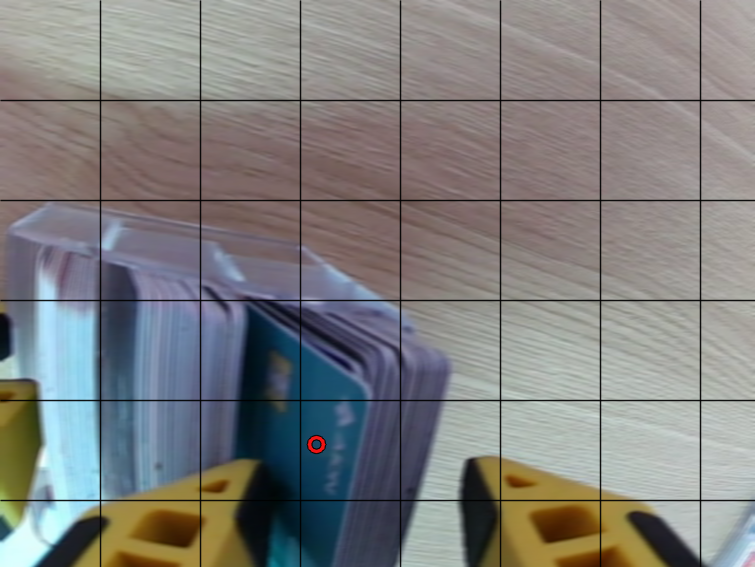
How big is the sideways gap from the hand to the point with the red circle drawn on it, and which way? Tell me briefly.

Something like 0.4 inches to the left.

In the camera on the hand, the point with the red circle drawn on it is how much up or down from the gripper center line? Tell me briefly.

It's 0.7 inches up.

